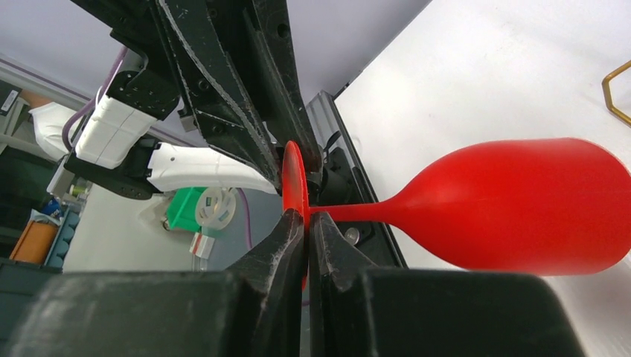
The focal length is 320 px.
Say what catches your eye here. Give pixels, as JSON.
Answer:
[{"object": "red wine glass", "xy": [521, 204]}]

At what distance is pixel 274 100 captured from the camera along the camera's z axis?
0.179 meters

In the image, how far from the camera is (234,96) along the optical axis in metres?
0.162

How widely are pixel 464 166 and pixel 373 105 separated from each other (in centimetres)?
44.9

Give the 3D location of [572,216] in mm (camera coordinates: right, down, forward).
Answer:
(125, 19, 153)

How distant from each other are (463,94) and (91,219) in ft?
8.110

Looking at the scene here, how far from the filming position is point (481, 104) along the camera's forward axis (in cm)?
42.6

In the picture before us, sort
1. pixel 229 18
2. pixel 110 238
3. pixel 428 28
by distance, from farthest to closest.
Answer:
pixel 110 238 > pixel 428 28 > pixel 229 18

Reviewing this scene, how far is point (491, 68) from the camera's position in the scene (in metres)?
0.435

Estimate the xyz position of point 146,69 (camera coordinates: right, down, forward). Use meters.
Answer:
(-0.140, -0.091, 0.269)

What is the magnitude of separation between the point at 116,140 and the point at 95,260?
2.025 metres

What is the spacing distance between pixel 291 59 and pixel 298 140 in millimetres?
49

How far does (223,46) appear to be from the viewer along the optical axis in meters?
0.178

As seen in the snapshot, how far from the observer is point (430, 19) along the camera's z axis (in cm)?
56.3

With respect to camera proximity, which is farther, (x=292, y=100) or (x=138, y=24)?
(x=138, y=24)

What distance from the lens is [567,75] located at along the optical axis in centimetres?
35.9

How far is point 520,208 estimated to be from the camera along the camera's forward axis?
152mm
